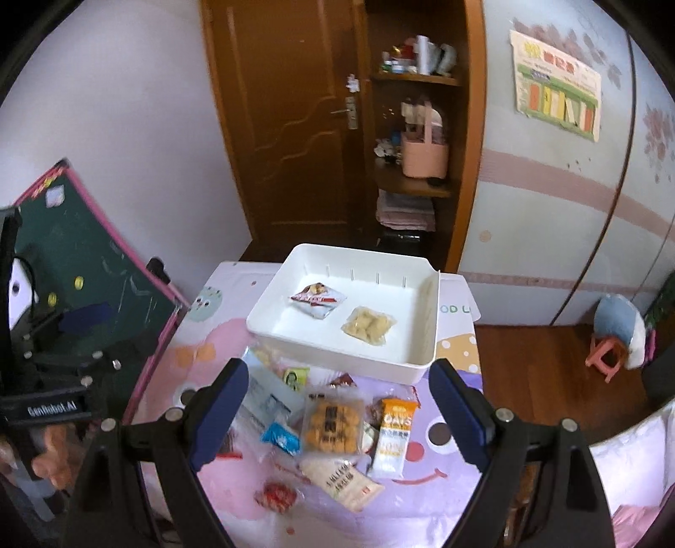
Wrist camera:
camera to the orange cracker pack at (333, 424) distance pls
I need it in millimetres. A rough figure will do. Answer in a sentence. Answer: Looking through the camera, the orange cracker pack at (333, 424) is about 323 millimetres away.
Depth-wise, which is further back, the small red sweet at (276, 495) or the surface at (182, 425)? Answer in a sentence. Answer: Measured from the camera, the farther of the small red sweet at (276, 495) and the surface at (182, 425) is the small red sweet at (276, 495).
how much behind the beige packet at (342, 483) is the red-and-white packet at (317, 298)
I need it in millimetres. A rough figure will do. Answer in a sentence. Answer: The depth gap between the beige packet at (342, 483) and the farther red-and-white packet at (317, 298) is 194 millimetres.
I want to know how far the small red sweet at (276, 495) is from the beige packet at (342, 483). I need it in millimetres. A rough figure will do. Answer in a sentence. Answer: distance from the small red sweet at (276, 495) to the beige packet at (342, 483) is roughly 95 millimetres
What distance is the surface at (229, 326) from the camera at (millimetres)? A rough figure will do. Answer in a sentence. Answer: The range from the camera to the surface at (229, 326) is 537 millimetres.
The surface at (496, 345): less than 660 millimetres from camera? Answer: no
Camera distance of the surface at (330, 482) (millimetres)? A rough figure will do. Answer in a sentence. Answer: In camera coordinates, the surface at (330, 482) has a depth of 294 millimetres.
